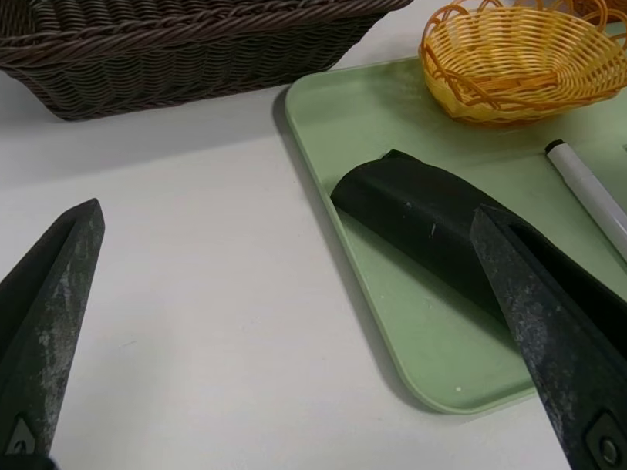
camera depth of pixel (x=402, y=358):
0.307 m
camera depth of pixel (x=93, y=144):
0.343 m
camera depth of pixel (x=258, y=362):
0.291 m
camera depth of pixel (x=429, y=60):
0.382 m
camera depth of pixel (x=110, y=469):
0.248 m
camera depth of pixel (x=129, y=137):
0.352 m
